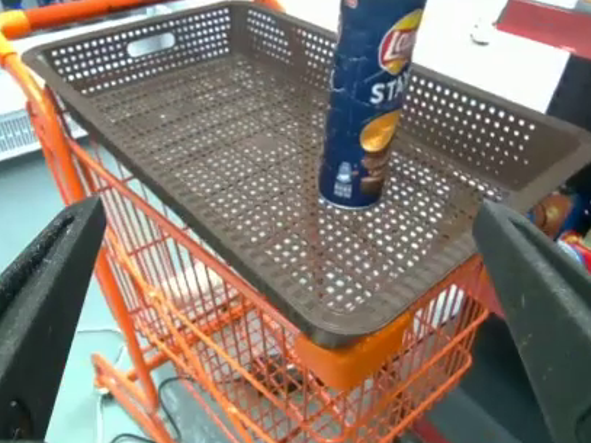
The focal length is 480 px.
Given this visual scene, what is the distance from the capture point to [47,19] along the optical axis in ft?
1.806

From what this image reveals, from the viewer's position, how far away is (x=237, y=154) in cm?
53.3

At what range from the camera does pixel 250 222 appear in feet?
1.497

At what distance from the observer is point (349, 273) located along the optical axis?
0.414 meters

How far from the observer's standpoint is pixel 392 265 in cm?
42.5

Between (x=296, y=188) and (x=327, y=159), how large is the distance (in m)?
0.068

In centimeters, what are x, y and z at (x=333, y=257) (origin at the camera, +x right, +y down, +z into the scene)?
(3.2, 3.3, 42.7)

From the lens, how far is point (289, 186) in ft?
1.636

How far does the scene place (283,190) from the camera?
19.46 inches

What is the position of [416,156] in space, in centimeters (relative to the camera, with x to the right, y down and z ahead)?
(13.0, -7.1, 53.8)

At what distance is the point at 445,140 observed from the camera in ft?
1.766

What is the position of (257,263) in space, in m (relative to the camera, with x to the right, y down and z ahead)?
(-0.028, 0.030, 0.339)

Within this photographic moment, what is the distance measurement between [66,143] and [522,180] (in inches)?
18.97

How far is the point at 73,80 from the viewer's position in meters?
0.581
